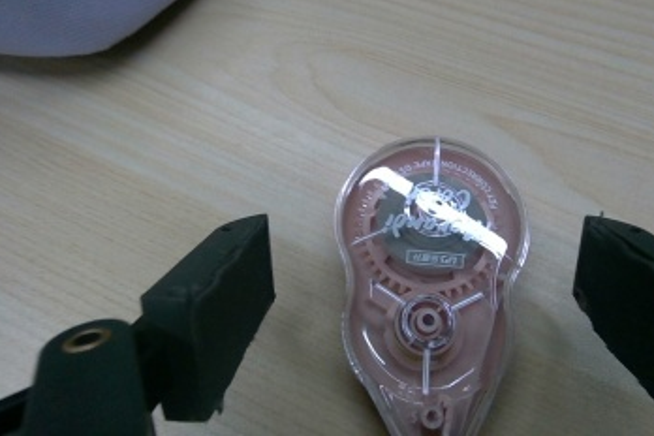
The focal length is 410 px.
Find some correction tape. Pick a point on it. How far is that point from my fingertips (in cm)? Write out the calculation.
Where the fingertips would meet: pixel (420, 234), depth ≈ 11.2 cm
Correction tape: pixel (431, 222), depth ≈ 10.6 cm
Forward = object depth - fingertip depth = 10.6 - 11.2 = -0.6 cm
Right of the fingertips ≈ 0.2 cm
Down from the fingertips ≈ -0.3 cm
Total distance = √(forward² + right² + down²) = √((-0.6)² + 0.2² + (-0.3)²) = 0.7 cm
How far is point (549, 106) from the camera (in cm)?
14.6
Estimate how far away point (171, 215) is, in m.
0.125
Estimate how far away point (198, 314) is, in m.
0.061
